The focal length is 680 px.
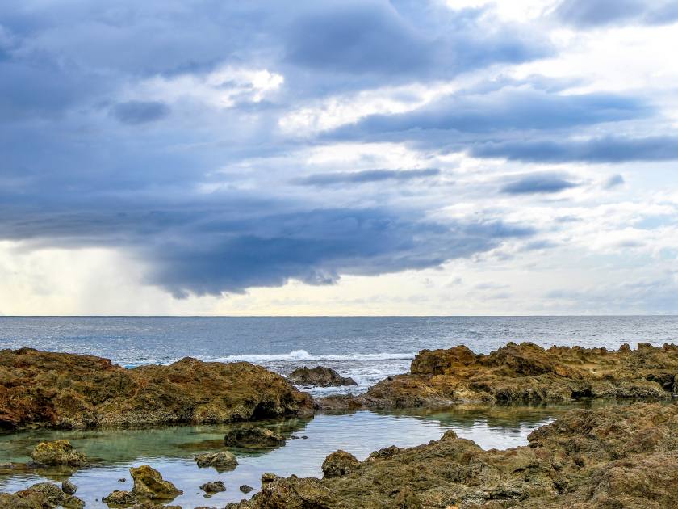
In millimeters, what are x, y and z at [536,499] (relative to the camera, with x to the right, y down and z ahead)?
(3305, 4102, 11430)

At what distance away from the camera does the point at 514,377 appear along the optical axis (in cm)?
3769

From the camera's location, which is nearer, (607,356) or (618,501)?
(618,501)

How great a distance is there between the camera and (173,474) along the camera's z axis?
18.2m

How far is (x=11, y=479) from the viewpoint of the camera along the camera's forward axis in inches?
675

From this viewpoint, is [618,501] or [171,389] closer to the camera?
[618,501]

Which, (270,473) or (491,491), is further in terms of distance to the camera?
(270,473)

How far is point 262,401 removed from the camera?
29.1 meters

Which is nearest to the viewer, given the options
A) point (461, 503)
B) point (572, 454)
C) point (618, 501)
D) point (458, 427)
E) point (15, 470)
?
point (618, 501)

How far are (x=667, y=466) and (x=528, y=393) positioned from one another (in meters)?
24.9

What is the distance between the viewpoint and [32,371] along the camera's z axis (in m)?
29.9

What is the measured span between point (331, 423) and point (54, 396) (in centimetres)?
1101

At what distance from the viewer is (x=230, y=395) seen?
95.3 ft

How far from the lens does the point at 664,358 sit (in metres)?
40.6

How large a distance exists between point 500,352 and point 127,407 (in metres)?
22.1

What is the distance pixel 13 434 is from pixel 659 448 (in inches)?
859

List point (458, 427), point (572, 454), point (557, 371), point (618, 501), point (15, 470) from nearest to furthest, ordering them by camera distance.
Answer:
point (618, 501) → point (572, 454) → point (15, 470) → point (458, 427) → point (557, 371)

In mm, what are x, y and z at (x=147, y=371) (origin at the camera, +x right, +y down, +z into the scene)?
(-8790, 5348, 31297)

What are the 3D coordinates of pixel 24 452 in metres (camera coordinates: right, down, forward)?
(-9.78, 6.17, 21.23)

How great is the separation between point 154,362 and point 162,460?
179 ft

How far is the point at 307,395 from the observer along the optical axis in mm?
31984

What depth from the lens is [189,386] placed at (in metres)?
29.6

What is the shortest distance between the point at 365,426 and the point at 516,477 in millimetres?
14112
